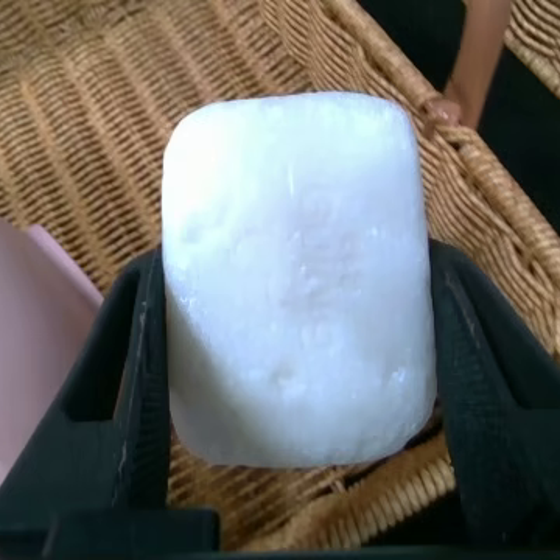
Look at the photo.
Prompt: Suppose the white soap bar and the basket weave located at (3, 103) were aligned directly in front of the lens, one behind the other. Which would hide the other, the white soap bar or the basket weave? Return JSON.
Response: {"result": "the white soap bar"}

Prompt: If the camera image is displayed rotated a half-turn, which side, left or right, would the white soap bar be on relative to the basket weave? Return JSON.
Response: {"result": "left"}

Prompt: Split the photo with one vertical cut so the basket weave and the white soap bar land in different parts: is the basket weave in the left or right part? Return JSON.
Response: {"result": "left"}

Prompt: If you slide a sheet of paper up over the printed photo from its bottom edge, which of the basket weave or the white soap bar gets hidden first? Return JSON.
Response: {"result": "the white soap bar"}

